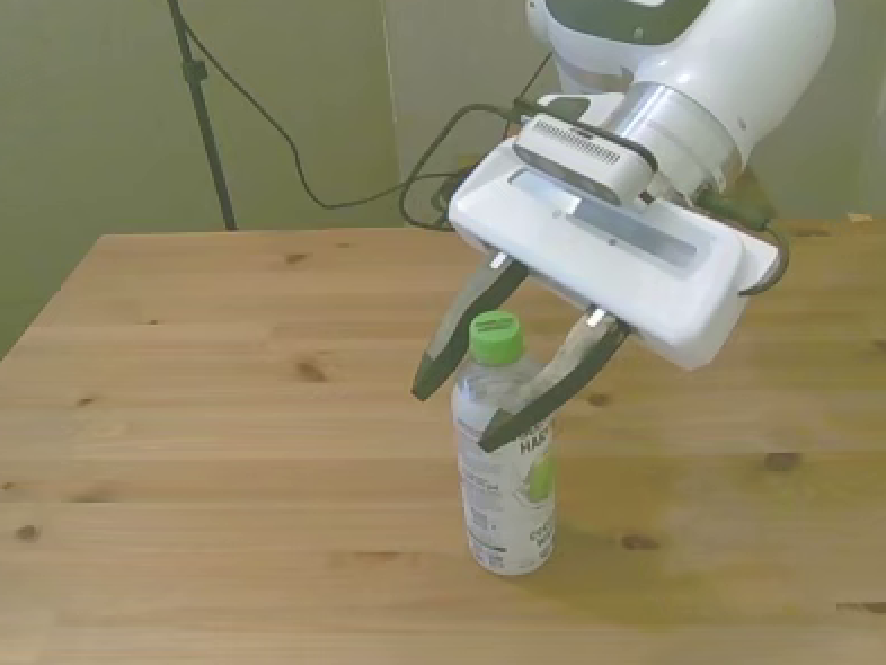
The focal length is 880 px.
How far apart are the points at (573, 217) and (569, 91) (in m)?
0.13
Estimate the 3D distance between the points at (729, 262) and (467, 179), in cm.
18.6
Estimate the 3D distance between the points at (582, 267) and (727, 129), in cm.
11.5
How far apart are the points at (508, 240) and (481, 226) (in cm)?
2.4
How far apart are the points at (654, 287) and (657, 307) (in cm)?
1.3
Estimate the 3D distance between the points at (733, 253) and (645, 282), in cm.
4.8
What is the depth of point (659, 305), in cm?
46.4
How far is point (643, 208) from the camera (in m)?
0.50
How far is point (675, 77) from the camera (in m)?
0.51
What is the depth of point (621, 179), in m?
0.51
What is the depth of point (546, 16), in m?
0.56
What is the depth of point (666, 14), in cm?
51.6
